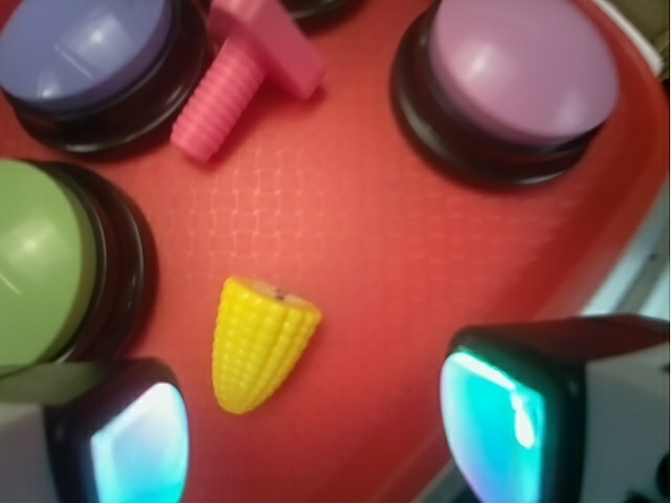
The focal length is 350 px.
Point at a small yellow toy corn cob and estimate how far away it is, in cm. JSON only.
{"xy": [266, 325], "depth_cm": 10.1}
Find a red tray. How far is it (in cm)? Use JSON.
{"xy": [318, 203], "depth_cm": 13.5}
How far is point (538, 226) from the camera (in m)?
0.137
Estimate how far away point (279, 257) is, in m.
0.131
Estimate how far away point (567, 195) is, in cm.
14.0
